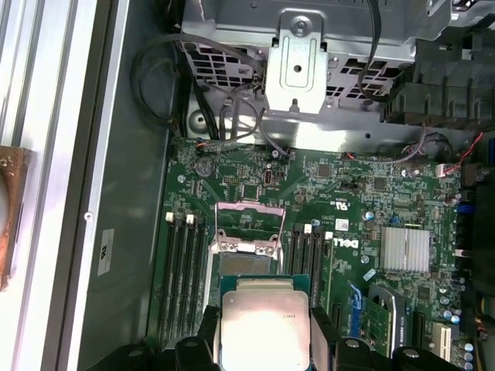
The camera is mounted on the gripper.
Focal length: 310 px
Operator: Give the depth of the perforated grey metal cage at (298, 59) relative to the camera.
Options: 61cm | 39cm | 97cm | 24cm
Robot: 24cm
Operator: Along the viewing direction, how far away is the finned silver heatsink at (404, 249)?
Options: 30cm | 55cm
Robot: 30cm
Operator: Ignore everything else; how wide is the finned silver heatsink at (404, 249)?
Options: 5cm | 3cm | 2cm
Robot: 5cm
